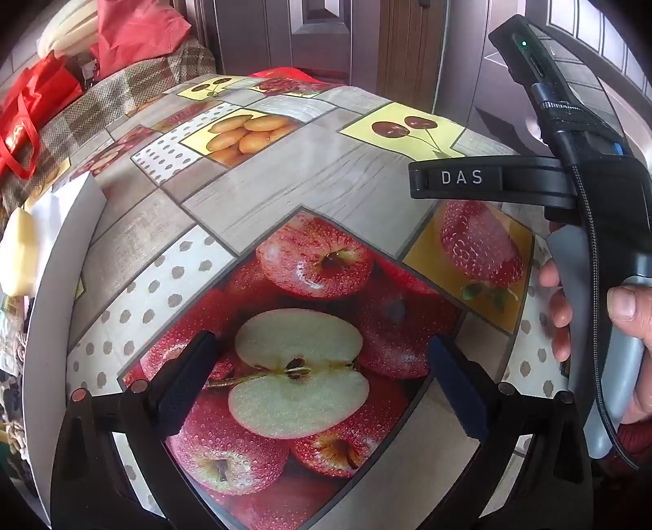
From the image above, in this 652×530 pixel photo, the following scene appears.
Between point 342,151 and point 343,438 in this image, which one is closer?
point 343,438

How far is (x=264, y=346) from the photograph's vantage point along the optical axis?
0.11 meters

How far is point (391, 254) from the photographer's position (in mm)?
141

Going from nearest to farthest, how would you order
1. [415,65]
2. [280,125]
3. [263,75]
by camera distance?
[280,125] → [415,65] → [263,75]

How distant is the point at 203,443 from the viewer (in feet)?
0.28

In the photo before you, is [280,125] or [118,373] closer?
[118,373]

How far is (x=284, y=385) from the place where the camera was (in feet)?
0.33

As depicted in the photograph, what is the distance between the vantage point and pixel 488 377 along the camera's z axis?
0.220ft

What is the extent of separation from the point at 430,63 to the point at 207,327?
1.520 feet

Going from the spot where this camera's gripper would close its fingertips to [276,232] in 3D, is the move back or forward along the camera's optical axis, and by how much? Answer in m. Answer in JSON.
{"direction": "forward", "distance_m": 0.021}

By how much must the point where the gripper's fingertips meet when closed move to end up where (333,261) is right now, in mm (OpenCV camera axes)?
(6, -38, 8)

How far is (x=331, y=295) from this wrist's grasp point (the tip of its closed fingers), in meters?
0.02

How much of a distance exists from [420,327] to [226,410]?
101 millimetres

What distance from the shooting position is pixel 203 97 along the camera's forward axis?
329 mm

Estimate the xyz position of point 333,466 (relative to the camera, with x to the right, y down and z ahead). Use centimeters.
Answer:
(0.5, 8.3, 8.1)

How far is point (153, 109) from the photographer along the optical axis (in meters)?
0.34

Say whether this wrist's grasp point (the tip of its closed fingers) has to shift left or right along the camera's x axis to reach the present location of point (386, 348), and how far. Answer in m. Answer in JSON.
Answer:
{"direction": "right", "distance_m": 0.030}

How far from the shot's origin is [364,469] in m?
0.08

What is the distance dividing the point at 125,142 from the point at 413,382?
0.46m

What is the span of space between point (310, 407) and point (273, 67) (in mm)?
920

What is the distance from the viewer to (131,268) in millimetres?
138

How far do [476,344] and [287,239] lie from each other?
12.3cm

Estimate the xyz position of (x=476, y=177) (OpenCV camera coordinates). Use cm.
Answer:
(6.9, -4.0, 9.3)

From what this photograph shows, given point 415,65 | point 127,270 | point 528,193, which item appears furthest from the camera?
point 415,65

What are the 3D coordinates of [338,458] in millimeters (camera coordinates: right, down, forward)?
(7, 80, 83)

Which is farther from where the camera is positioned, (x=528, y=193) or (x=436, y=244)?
(x=436, y=244)

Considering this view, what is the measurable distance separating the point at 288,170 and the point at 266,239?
0.07 m
